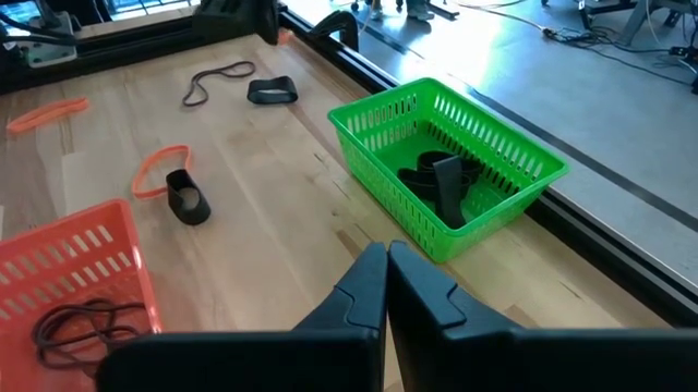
Looking at the point at (48, 17) and the point at (510, 56), the one further back is the point at (510, 56).
From the lens, the point at (455, 176) is about 0.258 metres away.
The camera sees the point at (545, 66) at a depth of 2.247 metres.
The image puts the point at (402, 196) at a depth of 0.241 metres.
